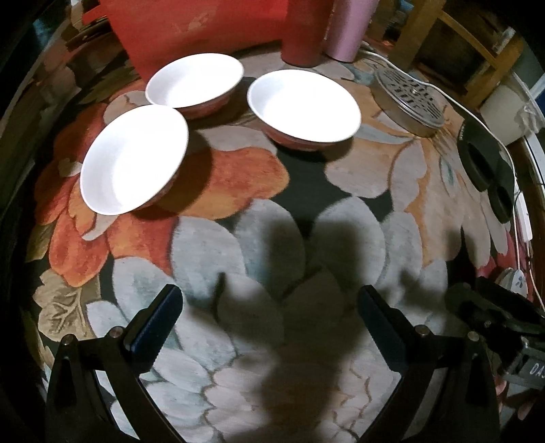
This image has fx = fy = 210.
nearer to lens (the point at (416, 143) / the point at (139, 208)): point at (139, 208)
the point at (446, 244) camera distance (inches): 7.8
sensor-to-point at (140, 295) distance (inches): 6.2
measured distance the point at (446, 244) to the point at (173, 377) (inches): 13.3
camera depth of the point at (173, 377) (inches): 5.5
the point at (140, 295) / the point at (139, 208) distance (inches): 3.2
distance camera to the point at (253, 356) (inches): 6.1
